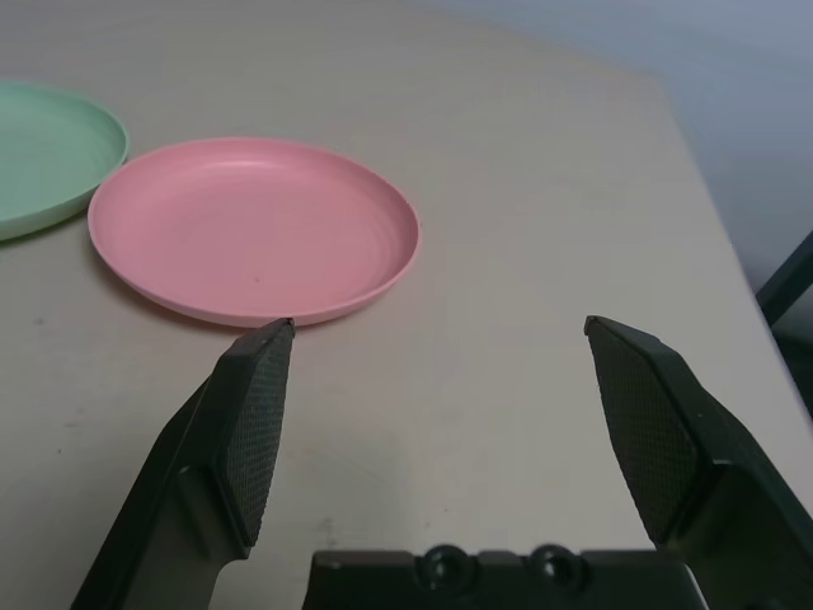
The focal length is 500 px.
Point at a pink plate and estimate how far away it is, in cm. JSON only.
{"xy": [255, 229], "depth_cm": 31.6}
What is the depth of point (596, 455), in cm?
24.5
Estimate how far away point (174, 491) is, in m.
0.074
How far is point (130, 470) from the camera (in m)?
0.197
